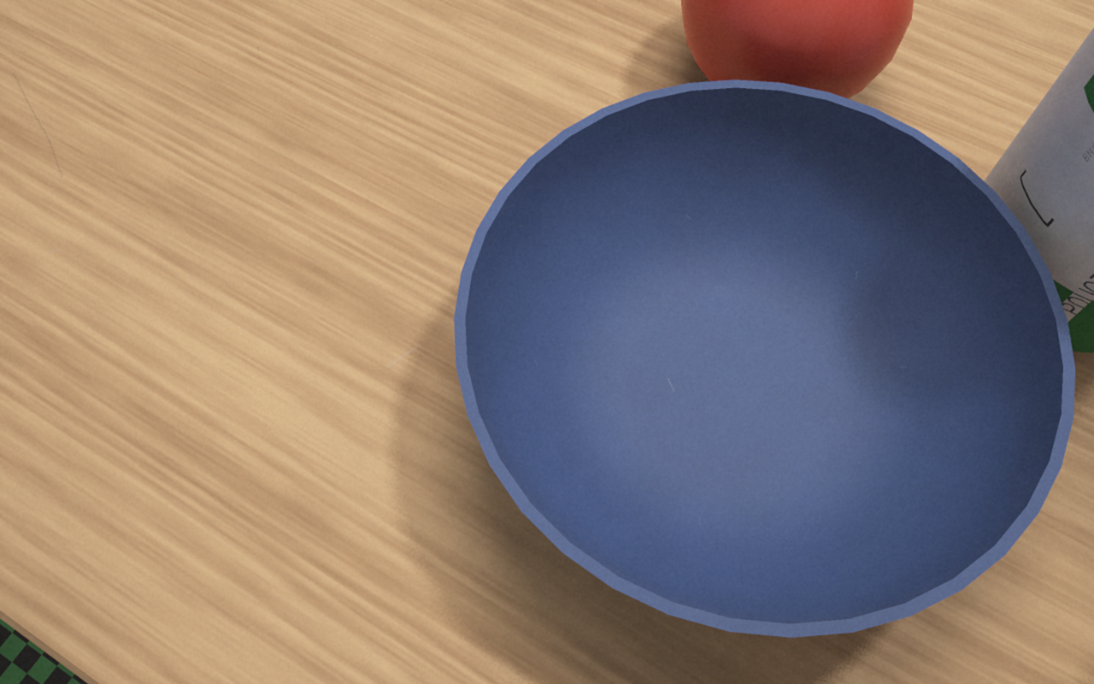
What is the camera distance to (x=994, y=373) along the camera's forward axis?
0.849 ft

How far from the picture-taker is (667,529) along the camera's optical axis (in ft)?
0.85

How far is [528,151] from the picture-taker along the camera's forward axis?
1.079 feet

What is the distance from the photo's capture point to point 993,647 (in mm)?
255

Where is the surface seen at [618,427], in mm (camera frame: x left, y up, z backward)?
(-22, -26, -279)

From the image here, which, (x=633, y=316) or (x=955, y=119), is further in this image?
(x=955, y=119)

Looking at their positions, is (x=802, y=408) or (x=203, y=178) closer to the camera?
(x=802, y=408)

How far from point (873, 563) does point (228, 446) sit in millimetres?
190

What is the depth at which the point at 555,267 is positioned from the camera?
11.23 inches

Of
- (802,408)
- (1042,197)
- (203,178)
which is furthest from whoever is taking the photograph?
(203,178)

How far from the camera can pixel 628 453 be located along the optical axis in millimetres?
275

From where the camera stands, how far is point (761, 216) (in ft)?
0.98

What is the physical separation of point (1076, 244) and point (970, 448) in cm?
6.2

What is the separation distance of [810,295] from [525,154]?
111 mm

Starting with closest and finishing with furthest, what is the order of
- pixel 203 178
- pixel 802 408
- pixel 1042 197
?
pixel 1042 197 → pixel 802 408 → pixel 203 178

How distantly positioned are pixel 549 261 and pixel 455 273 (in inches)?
1.57

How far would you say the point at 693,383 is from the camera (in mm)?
285

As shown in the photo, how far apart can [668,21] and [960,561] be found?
0.23m

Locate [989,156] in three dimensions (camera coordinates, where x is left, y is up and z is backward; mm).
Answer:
(-157, 66, -326)

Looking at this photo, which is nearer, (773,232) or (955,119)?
(773,232)

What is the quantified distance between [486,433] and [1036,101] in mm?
247

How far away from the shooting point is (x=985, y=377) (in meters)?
0.26

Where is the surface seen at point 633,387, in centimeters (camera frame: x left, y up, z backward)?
(-2.7, -1.4, -28.5)
